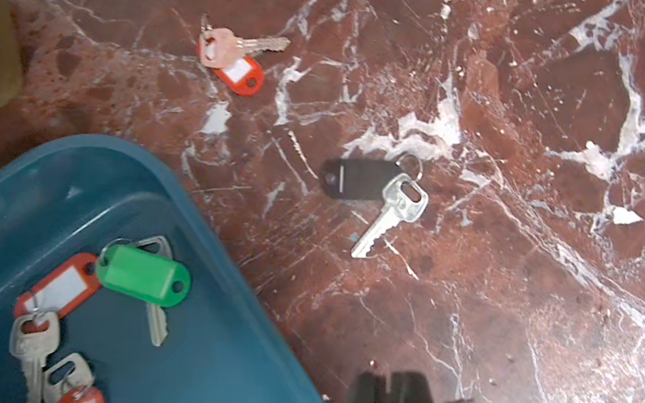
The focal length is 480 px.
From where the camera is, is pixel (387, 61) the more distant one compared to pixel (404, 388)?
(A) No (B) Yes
(B) Yes
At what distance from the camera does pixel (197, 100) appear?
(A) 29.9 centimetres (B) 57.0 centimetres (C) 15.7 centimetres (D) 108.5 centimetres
(A) 29.9 centimetres
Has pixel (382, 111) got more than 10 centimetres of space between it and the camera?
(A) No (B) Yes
(B) Yes
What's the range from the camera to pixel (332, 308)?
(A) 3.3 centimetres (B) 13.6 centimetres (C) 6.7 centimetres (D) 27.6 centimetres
(D) 27.6 centimetres
